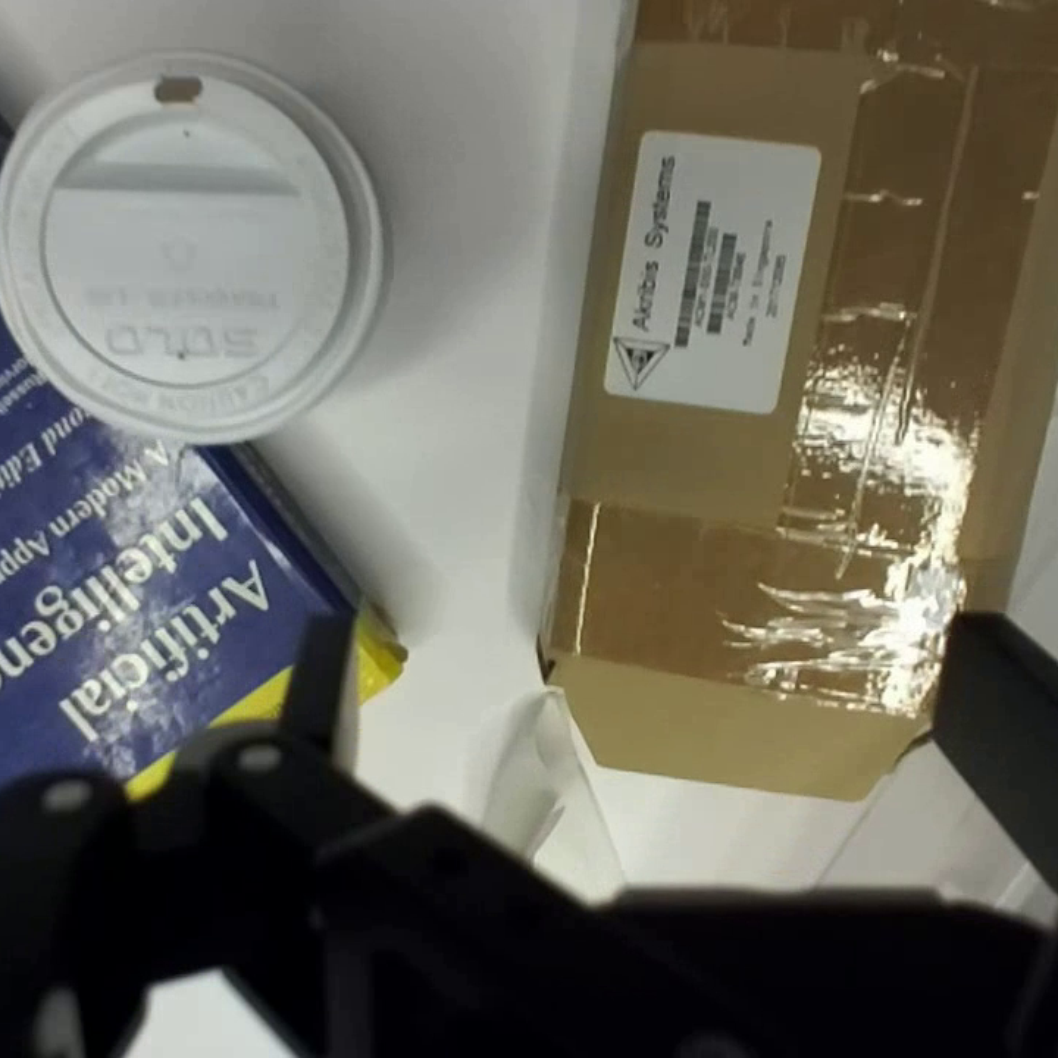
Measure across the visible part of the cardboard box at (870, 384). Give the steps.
Actual size: about 14.3 cm
Edge pixels: (581, 339), (1050, 412)
Size in pixels = sqrt((1050 - 581)^2 + (412 - 339)^2) = 475 px
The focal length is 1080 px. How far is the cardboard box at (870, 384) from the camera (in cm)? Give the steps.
Depth = focal length * actual size / size in pixels = 1080 * 14.3 / 475 = 32.5 cm
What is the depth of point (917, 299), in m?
0.307
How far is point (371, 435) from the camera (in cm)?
37.6
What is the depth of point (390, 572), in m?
0.387
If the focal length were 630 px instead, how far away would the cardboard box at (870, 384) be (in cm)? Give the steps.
Depth = focal length * actual size / size in pixels = 630 * 14.3 / 475 = 19.0 cm
